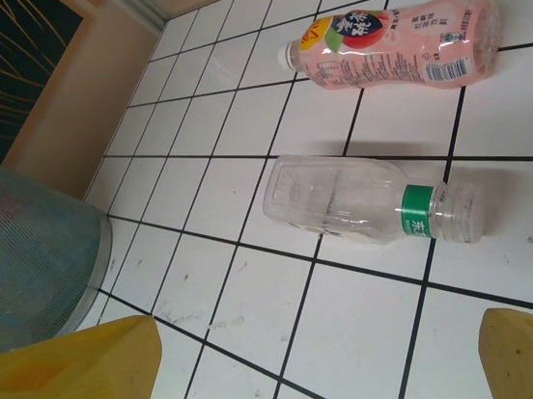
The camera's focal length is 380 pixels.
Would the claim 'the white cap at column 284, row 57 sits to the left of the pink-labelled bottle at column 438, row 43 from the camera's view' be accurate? yes
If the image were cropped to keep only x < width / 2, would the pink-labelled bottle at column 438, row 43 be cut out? yes
